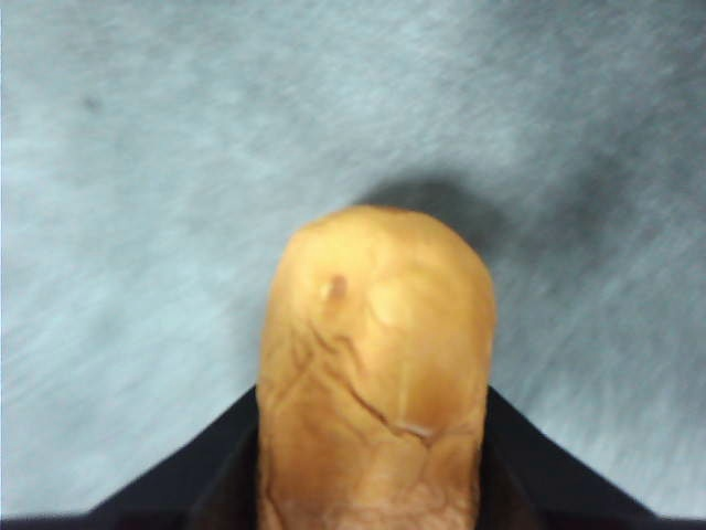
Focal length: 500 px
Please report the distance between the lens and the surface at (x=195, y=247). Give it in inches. 5 in.
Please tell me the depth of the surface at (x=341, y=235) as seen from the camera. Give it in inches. 4 in.
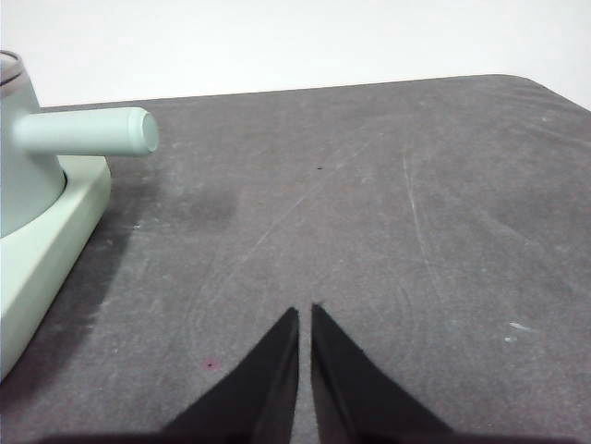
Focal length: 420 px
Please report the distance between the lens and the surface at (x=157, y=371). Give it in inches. 10 in.
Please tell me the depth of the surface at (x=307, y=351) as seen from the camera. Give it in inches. 10 in.
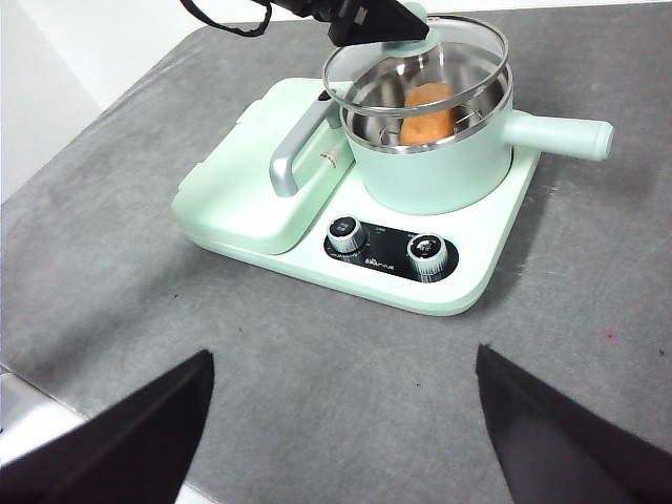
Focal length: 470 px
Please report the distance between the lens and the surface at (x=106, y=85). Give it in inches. 55 in.
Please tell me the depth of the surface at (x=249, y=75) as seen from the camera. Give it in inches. 33 in.
